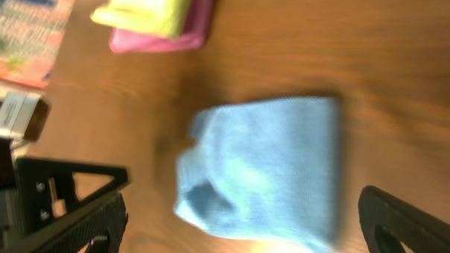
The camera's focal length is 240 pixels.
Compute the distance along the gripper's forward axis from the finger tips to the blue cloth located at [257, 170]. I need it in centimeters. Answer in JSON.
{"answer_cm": 10.3}
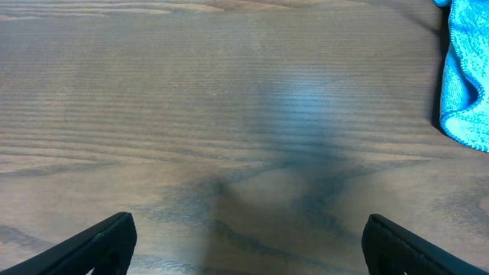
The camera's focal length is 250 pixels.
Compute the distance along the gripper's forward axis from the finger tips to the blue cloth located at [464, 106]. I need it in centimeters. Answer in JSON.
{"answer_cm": 12.0}
